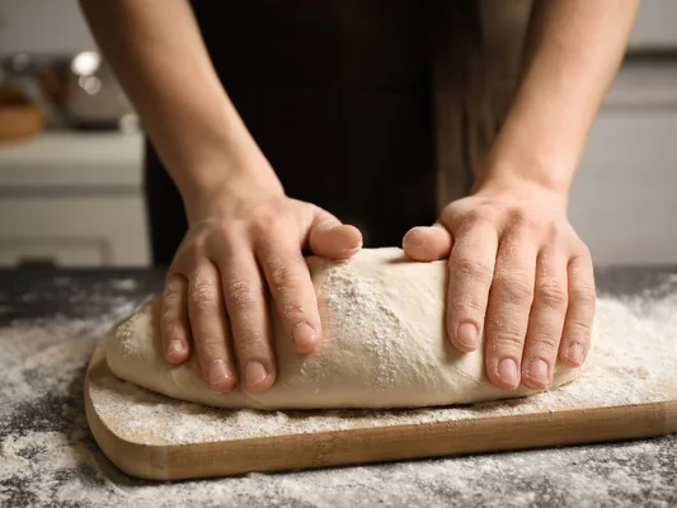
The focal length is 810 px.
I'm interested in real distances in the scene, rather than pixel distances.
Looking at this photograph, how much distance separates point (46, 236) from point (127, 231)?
9.9 inches

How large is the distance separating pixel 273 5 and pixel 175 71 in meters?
0.33

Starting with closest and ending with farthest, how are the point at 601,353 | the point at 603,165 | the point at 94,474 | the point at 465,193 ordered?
1. the point at 94,474
2. the point at 601,353
3. the point at 465,193
4. the point at 603,165

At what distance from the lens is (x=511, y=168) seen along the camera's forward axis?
3.30ft

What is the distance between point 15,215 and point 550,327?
6.63 feet

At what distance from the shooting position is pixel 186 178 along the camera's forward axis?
3.38 feet

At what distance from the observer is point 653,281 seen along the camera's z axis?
1255 mm

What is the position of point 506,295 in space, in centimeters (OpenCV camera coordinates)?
(17, 4, 84)

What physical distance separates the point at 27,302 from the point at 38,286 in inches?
2.8

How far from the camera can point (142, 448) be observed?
744mm

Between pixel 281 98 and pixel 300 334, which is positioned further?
pixel 281 98

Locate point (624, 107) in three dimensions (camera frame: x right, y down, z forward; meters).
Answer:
(0.86, -0.44, 2.43)

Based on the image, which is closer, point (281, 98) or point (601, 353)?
point (601, 353)

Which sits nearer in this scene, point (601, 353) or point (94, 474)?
point (94, 474)

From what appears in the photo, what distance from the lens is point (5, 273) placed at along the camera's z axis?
1379 millimetres

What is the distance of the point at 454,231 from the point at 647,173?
174cm

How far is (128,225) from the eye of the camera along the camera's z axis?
246 centimetres

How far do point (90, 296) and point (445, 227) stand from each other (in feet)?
1.97

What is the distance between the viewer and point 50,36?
2918 mm

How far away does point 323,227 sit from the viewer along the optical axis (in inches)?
35.7

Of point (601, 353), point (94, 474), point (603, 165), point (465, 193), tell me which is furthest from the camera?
point (603, 165)

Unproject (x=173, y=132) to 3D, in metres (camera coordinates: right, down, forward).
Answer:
(-0.21, -0.16, 1.05)

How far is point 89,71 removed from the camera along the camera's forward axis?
9.27ft
